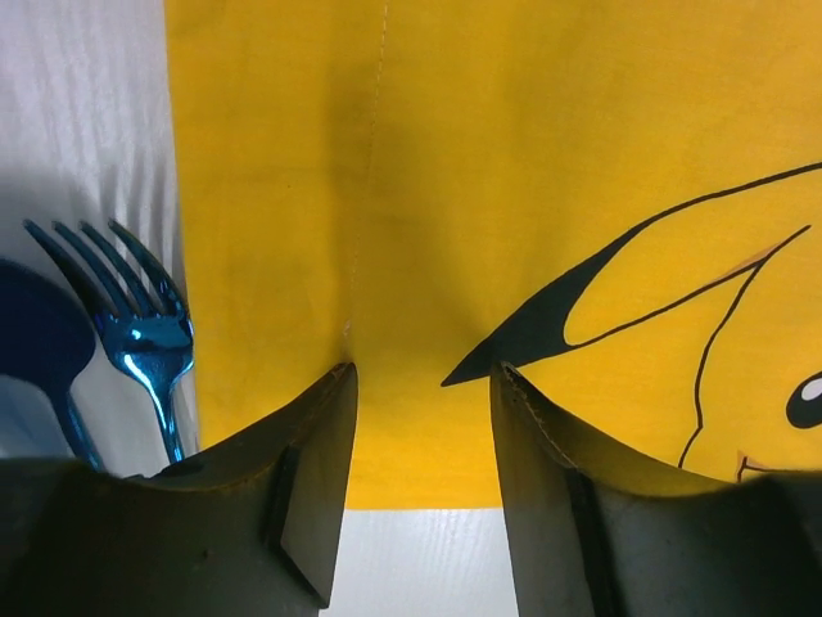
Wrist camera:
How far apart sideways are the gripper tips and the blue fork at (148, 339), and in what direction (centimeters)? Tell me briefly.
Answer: For the blue fork at (148, 339): 7.2 centimetres left.
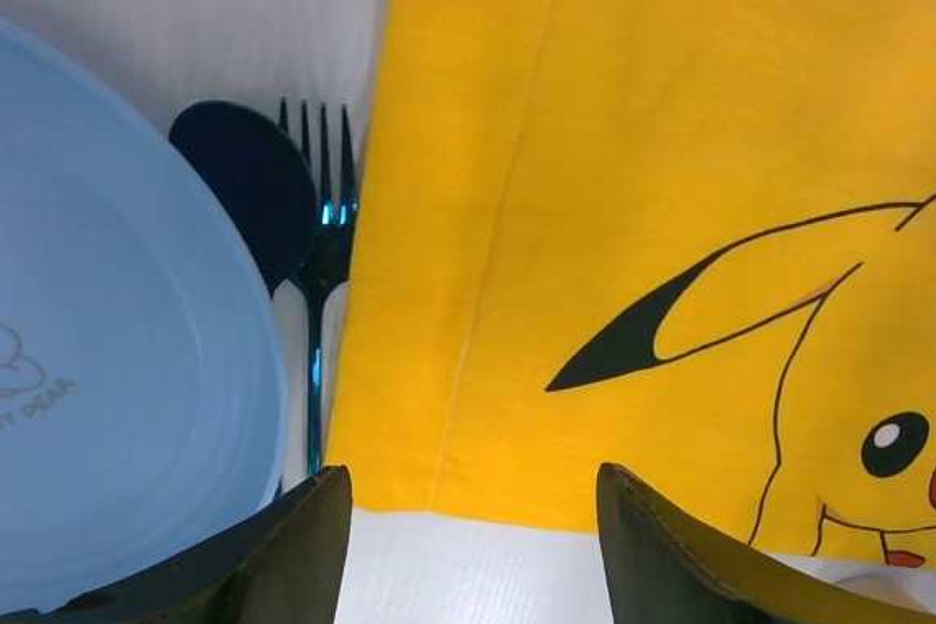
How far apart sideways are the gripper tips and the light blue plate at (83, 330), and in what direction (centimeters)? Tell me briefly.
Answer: For the light blue plate at (83, 330): 11.9 centimetres left.
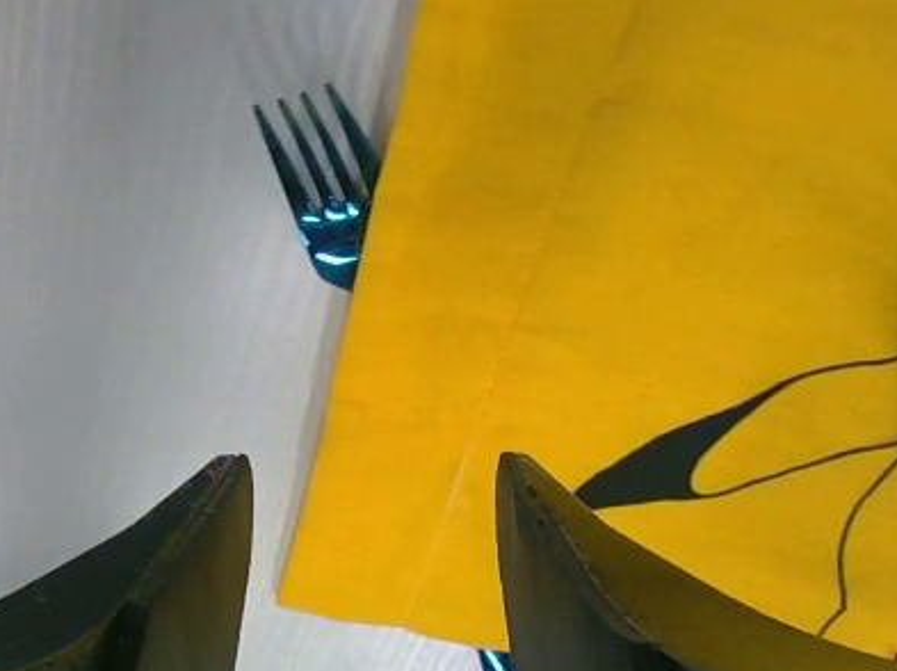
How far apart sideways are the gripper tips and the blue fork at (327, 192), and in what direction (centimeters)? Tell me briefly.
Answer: For the blue fork at (327, 192): 1.0 centimetres left.
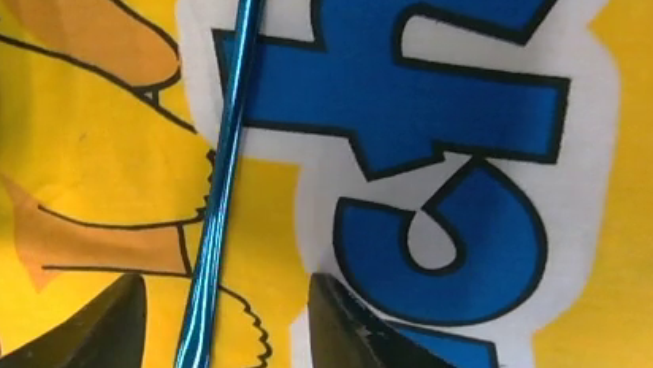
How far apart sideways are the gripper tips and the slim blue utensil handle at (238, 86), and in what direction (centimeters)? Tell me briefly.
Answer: For the slim blue utensil handle at (238, 86): 0.3 centimetres right.
